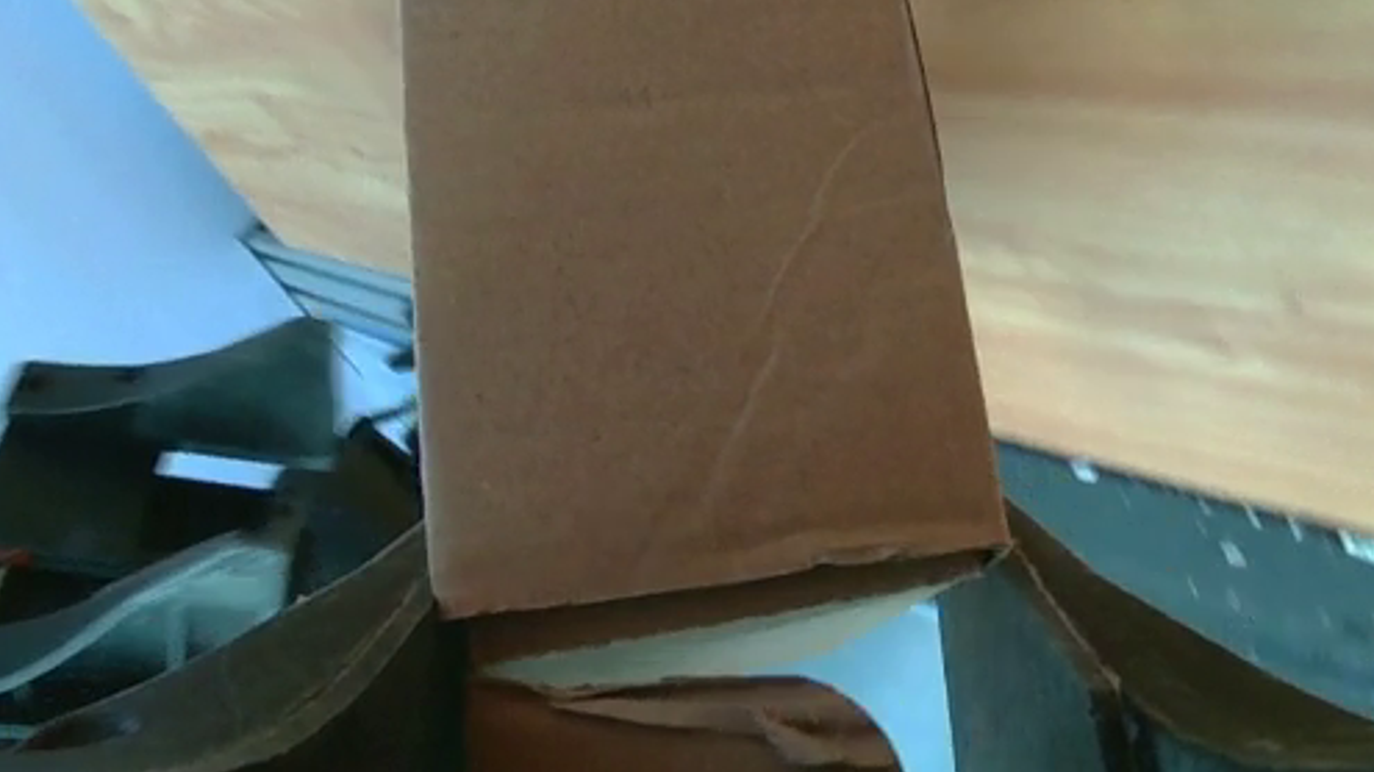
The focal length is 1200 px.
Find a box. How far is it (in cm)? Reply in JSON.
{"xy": [706, 420], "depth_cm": 9.9}
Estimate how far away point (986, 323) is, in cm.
31.2
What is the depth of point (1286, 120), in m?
0.21
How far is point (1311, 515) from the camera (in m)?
0.28
